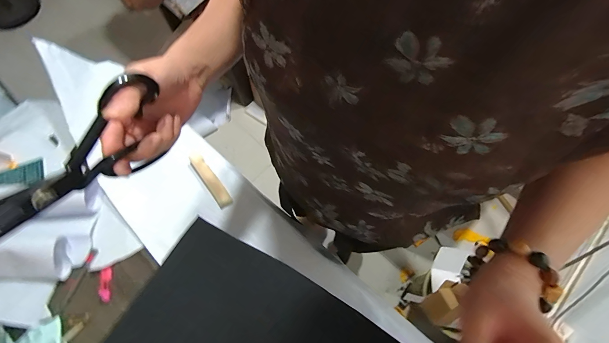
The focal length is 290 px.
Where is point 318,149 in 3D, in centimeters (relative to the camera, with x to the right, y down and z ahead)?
(1.4, -2.2, 28.7)

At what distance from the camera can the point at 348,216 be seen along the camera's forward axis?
1.300 ft

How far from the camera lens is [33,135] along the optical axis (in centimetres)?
74.5

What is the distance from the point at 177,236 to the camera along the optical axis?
26.38 inches

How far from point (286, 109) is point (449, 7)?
0.148 metres

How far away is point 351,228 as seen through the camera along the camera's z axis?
414 millimetres

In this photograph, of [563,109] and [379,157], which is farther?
[379,157]

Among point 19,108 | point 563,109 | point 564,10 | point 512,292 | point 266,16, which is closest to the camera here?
point 564,10

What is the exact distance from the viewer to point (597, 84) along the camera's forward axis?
153 mm

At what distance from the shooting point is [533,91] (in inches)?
6.42

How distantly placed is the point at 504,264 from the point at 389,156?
144 mm

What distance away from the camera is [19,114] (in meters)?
0.992

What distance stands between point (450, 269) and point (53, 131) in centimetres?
129.6

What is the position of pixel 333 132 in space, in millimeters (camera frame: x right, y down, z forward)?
(25, -34, 250)

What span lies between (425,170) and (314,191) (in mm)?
185

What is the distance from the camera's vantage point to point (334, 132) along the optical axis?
9.80 inches

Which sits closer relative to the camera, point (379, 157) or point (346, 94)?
point (346, 94)

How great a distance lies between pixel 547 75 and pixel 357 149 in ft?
0.428

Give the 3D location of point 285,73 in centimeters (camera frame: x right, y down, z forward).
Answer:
(-1.6, -8.0, 23.6)

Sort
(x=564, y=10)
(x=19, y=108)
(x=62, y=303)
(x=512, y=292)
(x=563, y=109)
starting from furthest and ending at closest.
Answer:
(x=19, y=108), (x=62, y=303), (x=512, y=292), (x=563, y=109), (x=564, y=10)

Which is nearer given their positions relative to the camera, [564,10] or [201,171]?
[564,10]

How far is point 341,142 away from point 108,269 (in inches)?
25.04

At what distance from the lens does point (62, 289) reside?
613mm
